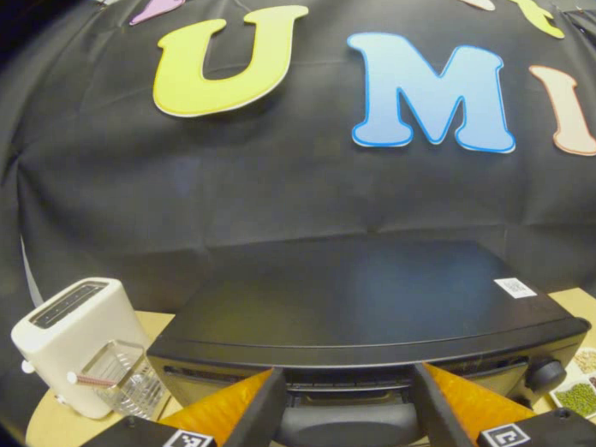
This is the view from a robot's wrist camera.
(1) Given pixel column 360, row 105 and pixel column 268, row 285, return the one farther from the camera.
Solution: Looks like pixel column 360, row 105.
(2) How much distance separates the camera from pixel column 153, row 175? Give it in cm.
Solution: Looks like 49.3 cm.
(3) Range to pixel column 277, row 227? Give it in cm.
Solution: The depth is 51.2 cm.
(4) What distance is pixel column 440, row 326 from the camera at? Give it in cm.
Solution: The depth is 16.2 cm.
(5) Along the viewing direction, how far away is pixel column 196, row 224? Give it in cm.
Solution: I'd say 51.4 cm.
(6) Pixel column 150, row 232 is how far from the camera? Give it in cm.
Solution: Somewhere near 51.9 cm.
